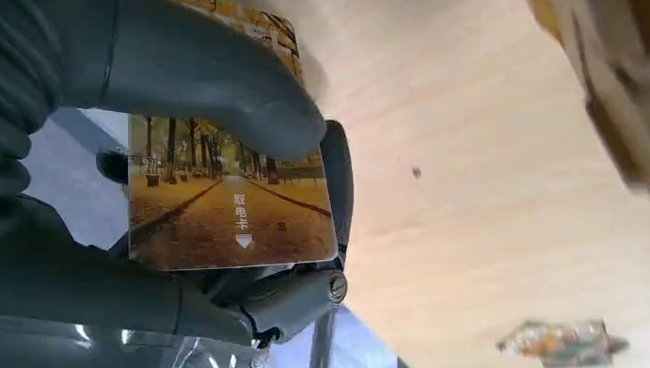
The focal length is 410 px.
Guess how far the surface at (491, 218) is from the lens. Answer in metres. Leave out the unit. 0.236
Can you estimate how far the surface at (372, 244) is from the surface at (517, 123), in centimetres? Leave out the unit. 11.5
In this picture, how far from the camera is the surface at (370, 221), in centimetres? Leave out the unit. 24.8
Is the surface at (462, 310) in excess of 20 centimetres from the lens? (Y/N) Y
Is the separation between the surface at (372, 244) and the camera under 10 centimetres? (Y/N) N
